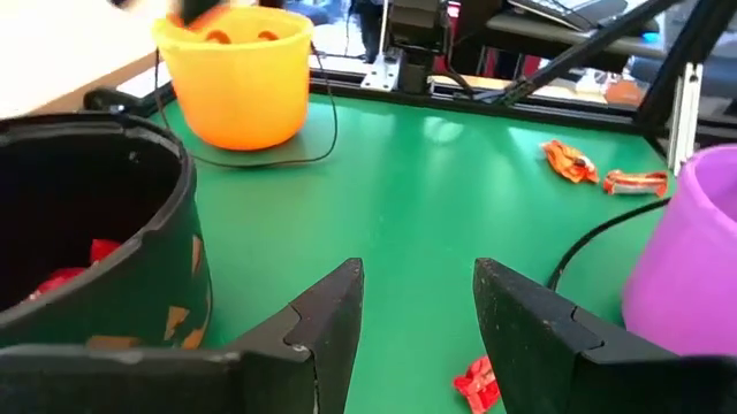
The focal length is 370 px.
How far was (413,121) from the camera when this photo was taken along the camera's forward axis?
552mm

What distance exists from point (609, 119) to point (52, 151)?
671 mm

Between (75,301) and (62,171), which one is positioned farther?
(62,171)

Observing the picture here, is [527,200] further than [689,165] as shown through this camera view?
Yes

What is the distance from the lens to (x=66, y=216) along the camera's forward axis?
264mm

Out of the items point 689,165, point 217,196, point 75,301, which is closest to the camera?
point 75,301

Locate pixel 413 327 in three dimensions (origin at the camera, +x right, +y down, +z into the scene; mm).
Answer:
(33, 89, 287)

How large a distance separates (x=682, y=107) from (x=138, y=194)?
64.1 cm

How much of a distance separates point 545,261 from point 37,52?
0.83 meters

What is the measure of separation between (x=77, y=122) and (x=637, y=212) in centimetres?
43.8

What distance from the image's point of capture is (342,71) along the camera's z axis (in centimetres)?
65.0

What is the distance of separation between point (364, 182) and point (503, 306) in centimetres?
35.3

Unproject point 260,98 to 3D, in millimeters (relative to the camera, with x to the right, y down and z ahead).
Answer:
(-120, -123, 404)

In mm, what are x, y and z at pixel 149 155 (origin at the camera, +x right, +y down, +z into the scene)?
(-145, -36, 242)

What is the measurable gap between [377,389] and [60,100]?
1.849 feet

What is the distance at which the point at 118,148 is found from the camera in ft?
0.81

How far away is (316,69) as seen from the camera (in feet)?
2.13

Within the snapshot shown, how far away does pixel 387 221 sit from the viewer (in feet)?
1.24

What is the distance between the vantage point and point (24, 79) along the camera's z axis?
53.5 centimetres

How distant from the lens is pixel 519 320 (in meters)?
0.07

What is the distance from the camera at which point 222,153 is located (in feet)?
1.48

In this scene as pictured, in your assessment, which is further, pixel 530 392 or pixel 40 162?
pixel 40 162

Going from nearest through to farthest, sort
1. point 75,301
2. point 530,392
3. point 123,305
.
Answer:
point 530,392, point 75,301, point 123,305
